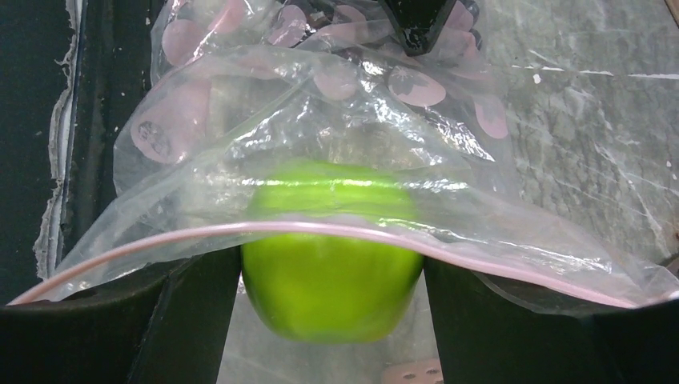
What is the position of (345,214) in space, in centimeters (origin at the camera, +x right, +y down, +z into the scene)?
(0.0, 0.8, 12.2)

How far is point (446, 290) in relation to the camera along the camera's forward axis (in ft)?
0.363

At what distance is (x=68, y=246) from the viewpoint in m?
0.220

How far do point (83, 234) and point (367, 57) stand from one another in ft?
0.706

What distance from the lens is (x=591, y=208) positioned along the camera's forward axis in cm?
25.6

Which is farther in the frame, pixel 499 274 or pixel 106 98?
pixel 106 98

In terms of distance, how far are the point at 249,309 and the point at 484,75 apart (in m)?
0.235

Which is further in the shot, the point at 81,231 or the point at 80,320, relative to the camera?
the point at 81,231

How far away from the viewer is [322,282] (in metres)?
0.117

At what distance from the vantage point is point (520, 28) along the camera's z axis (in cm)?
26.3

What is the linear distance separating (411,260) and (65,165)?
0.761 ft

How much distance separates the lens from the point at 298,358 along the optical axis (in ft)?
0.753

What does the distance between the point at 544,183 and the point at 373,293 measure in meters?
0.196

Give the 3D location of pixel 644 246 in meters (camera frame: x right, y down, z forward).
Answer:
(0.223, 0.042, 0.257)

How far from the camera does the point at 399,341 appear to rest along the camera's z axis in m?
0.236

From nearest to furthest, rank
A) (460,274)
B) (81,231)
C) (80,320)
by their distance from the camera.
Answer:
(80,320)
(460,274)
(81,231)

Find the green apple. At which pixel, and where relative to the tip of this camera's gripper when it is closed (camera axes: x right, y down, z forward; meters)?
(332, 296), offset (0.001, 0.017, -0.031)

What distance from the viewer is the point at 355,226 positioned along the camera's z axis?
11.8 centimetres
